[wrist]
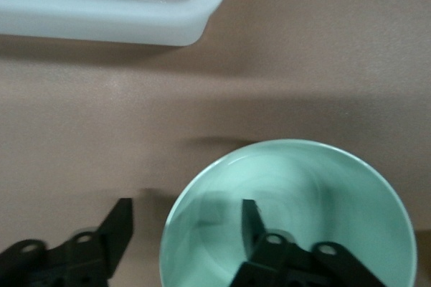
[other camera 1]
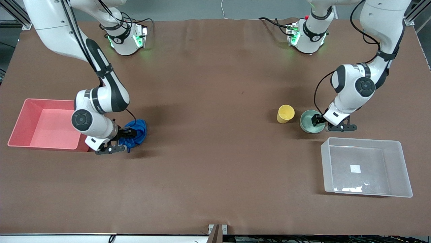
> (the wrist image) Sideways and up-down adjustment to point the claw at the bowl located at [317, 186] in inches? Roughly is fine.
3 inches to the right, 1 inch up
